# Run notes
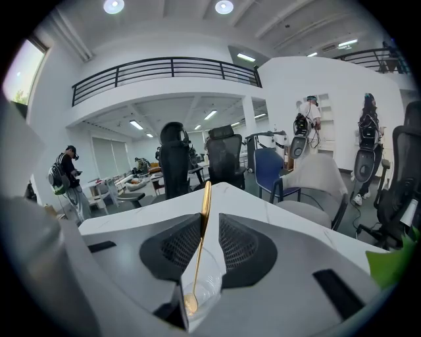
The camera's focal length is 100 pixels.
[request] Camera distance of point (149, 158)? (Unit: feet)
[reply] 18.2 feet.
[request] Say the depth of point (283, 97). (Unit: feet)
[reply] 7.1 feet.
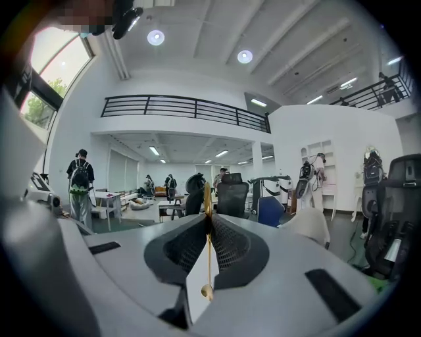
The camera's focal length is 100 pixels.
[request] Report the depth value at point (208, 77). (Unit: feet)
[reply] 10.0 feet.
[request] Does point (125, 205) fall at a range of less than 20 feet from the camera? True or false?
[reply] True.
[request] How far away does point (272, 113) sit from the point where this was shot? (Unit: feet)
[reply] 11.0 feet.
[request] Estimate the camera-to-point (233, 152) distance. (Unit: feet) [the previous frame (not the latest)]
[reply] 4.1 feet.
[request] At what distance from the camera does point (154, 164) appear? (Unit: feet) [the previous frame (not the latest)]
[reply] 18.8 feet.
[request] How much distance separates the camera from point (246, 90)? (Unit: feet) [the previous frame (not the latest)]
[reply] 8.3 feet.
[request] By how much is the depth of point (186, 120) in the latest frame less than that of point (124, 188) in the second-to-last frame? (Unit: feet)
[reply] 3.8 feet.
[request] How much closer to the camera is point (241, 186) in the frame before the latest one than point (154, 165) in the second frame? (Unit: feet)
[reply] 15.4 feet.
